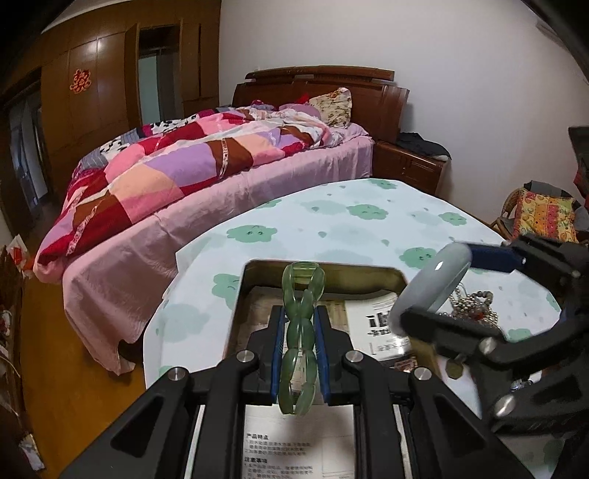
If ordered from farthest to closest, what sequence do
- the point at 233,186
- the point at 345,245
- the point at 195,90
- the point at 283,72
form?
the point at 195,90
the point at 283,72
the point at 233,186
the point at 345,245

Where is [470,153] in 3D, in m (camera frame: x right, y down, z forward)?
(1.353, -0.781, 1.248)

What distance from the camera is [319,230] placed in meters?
0.314

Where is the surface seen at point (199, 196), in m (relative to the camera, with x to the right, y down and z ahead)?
(-0.333, -0.198, 0.709)

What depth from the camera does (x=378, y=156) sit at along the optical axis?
57.90 inches

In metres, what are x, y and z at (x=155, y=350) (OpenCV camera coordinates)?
(-0.146, 0.100, 0.187)

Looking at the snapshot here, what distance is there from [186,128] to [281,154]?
1.667 ft

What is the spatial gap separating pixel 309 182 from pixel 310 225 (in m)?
0.817

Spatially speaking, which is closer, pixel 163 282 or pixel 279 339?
pixel 279 339

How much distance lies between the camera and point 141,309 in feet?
2.030

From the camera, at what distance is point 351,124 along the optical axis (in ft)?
4.926

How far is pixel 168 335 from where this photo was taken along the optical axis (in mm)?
176

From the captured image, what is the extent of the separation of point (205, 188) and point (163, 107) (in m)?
3.245

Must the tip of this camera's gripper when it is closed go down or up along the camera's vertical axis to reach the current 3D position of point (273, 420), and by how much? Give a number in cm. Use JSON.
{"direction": "down", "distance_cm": 8.2}

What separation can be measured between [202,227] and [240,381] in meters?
0.727

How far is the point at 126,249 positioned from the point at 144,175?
0.261m

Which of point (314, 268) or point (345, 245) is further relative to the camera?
point (345, 245)

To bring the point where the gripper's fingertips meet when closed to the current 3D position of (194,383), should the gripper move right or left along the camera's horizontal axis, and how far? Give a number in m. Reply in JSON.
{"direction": "left", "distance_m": 0.036}

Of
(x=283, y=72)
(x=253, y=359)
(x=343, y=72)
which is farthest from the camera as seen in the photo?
(x=283, y=72)

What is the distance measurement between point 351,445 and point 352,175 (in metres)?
1.443

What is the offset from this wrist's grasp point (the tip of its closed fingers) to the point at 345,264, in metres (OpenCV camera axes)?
(0.043, -0.025, 0.070)

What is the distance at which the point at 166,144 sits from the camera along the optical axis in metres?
0.800

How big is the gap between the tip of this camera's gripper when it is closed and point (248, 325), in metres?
0.079

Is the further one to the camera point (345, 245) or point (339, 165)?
point (339, 165)

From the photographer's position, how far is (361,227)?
1.059ft

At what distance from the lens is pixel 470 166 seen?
4.269ft

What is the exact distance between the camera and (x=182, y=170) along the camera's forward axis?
677mm
